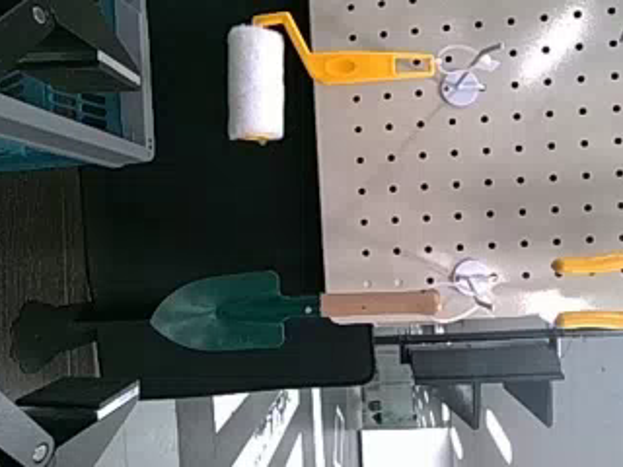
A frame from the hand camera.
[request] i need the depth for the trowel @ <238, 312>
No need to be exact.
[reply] 0.32 m
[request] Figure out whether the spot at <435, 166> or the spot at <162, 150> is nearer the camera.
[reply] the spot at <435, 166>
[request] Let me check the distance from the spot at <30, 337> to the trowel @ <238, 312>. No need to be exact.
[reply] 0.22 m
